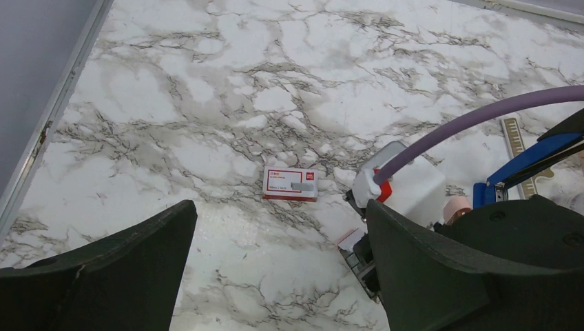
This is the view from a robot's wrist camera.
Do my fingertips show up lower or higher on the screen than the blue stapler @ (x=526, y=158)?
lower
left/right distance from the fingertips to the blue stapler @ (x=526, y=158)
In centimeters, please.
right: 27.1
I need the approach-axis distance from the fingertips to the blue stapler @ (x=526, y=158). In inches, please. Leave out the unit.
5.5
